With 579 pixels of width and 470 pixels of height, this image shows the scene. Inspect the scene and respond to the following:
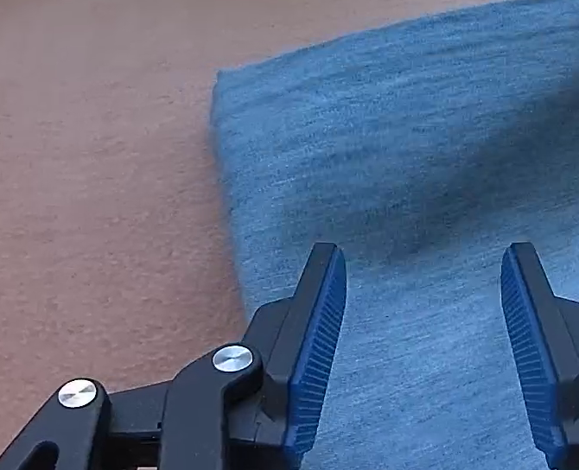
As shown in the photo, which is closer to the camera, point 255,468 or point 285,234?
point 255,468

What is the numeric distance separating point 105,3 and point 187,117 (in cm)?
11.6

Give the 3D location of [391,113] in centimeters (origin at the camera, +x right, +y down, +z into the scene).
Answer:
(4.0, -4.7, 20.1)

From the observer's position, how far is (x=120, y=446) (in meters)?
0.08

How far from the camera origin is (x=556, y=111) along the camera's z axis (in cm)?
20.4

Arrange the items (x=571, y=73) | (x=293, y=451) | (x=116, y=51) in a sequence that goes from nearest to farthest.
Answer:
(x=293, y=451) < (x=571, y=73) < (x=116, y=51)

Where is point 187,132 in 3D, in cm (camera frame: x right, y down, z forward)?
(-4.8, -4.5, 24.2)

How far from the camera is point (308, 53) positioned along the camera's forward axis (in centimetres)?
22.4

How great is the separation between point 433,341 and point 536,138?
9.8 centimetres

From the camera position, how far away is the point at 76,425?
0.07 meters

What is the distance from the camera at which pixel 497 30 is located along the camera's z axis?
0.687ft

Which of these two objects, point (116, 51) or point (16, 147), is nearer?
point (16, 147)

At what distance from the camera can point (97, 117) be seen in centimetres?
24.6

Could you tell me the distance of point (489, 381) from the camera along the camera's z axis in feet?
0.55

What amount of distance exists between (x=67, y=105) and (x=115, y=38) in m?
0.06

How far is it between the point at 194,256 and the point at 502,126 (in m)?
0.13

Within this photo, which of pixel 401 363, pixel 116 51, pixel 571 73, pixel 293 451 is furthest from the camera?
pixel 116 51

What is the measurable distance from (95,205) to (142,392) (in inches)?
5.84

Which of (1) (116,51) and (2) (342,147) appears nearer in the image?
(2) (342,147)

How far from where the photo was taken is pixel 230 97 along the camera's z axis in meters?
0.22

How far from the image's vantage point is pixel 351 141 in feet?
0.65

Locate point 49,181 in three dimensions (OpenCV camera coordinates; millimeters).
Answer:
(-110, -18, 224)

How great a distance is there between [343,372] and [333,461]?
0.03 meters
